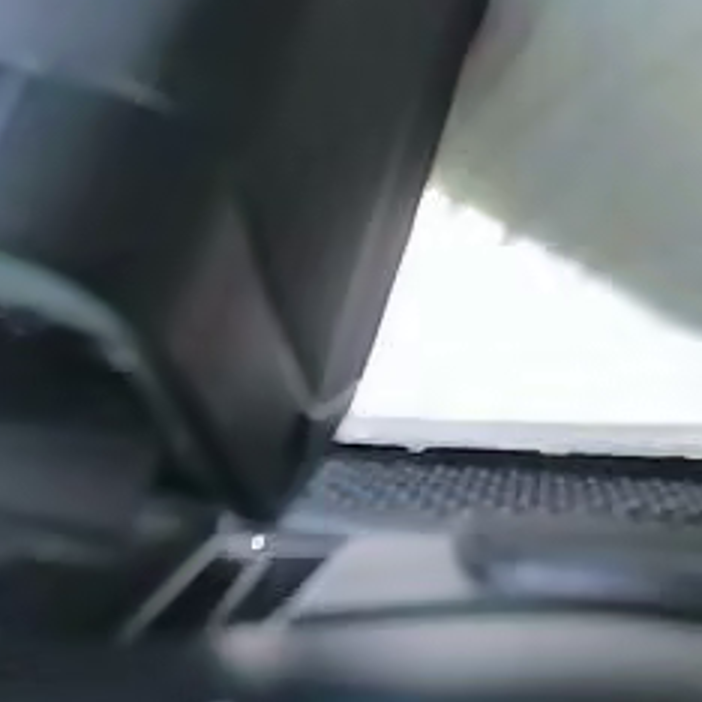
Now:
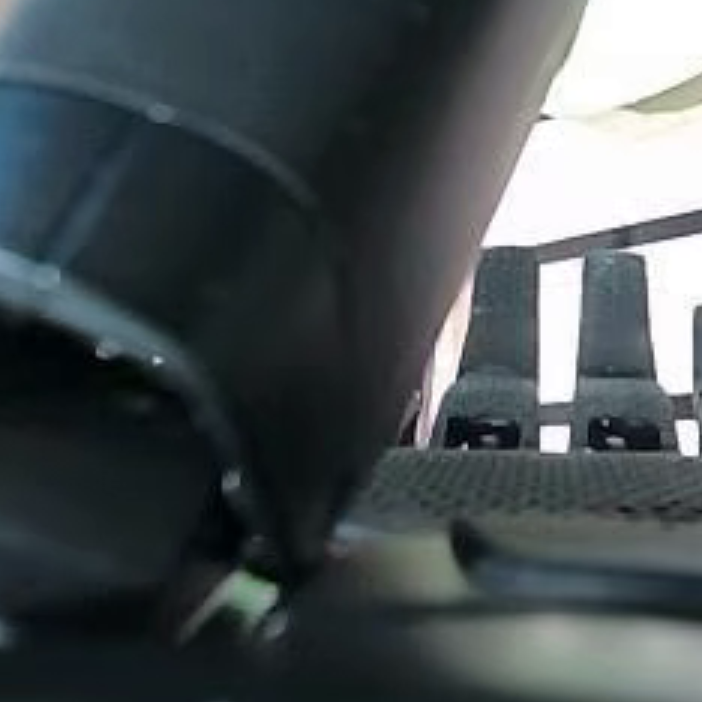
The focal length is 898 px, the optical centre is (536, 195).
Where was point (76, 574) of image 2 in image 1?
on the gripper
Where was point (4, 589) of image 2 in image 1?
on the gripper
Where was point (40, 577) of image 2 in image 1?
on the gripper
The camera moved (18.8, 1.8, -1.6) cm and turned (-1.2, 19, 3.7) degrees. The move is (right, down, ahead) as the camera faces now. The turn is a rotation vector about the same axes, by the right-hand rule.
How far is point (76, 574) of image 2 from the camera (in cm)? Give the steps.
Match in image 1: it moves with the camera, so can't triangulate
Depth ≈ 5.2 cm
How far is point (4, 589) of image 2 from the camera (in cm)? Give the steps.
Match in image 1: it moves with the camera, so can't triangulate
Depth ≈ 5.2 cm
